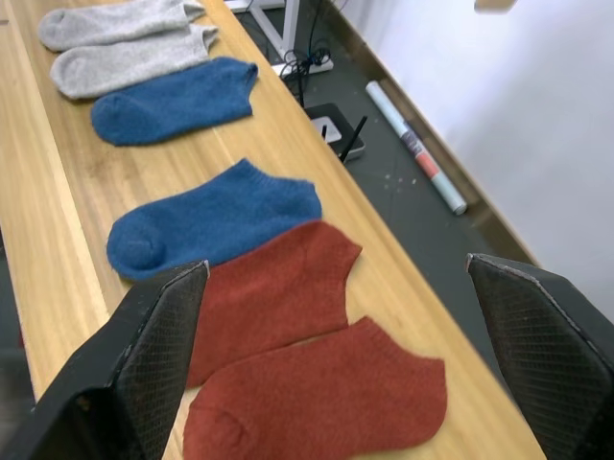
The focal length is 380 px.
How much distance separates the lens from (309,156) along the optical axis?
402 millimetres

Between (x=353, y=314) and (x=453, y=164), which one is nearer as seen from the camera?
(x=353, y=314)

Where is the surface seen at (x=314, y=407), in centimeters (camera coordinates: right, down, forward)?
(0.5, 12.4, 25.9)

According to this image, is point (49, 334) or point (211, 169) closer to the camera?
point (49, 334)

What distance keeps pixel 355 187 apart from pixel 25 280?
0.298m

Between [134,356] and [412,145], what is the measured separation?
147.7cm

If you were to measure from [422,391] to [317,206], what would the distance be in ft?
0.591

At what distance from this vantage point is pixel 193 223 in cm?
32.1

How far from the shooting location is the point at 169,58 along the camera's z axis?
16.81 inches

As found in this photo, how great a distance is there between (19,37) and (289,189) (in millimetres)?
358

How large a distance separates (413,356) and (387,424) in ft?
0.180

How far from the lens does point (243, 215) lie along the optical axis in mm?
345

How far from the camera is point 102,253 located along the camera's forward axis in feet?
0.986

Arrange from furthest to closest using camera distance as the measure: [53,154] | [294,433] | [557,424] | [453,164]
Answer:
[453,164]
[53,154]
[294,433]
[557,424]

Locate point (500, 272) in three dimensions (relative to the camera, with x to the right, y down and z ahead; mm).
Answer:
(46, 10, 89)

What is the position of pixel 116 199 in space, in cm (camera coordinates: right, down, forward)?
(-17.0, -2.6, 33.1)

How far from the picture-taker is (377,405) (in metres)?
0.274

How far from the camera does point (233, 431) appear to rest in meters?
0.235

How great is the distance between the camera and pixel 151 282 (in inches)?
3.18

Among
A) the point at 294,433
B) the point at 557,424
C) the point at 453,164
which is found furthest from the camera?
the point at 453,164

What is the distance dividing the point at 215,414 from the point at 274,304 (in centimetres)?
8.8

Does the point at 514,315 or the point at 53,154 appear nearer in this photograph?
the point at 514,315

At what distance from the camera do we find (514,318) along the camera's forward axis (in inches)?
3.27
